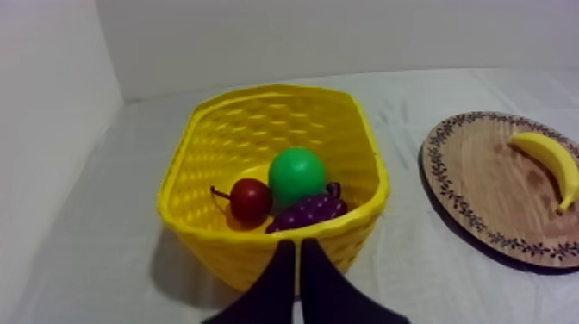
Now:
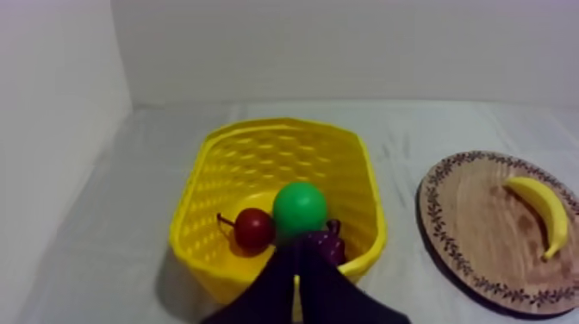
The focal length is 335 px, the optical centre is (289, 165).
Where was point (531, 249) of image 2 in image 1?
[544, 203]
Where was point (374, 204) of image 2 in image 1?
[373, 157]
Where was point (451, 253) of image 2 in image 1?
[461, 211]
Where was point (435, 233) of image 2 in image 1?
[442, 192]
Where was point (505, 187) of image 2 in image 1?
[509, 144]
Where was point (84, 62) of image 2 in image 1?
[71, 57]
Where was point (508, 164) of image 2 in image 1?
[510, 122]
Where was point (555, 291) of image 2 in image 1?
[575, 243]
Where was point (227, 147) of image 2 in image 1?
[217, 120]
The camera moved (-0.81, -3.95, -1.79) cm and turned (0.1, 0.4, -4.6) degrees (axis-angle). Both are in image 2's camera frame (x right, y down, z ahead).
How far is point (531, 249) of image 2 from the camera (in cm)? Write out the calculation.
In image 1: (544, 203)
Lens distortion: too large to triangulate
Depth ≈ 36.0 cm
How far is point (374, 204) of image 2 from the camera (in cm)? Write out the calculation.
In image 1: (373, 157)
Lens distortion: small
With the camera's turn undone = (373, 157) rotated by (-0.1, -0.4, 4.6) degrees = (371, 164)
Parallax in y = 164 − 204 = -40 px
Pixels from centre = 164 − 165 = -1 px
Depth = (focal length × move down − pixels from centre × move ahead) ÷ parallax = (335 × (-3.95) − (-1) × (-1.79)) ÷ (-40) = (-1323.25 − 1.79) ÷ (-40) = -1325.04 ÷ (-40) = 33.1 cm
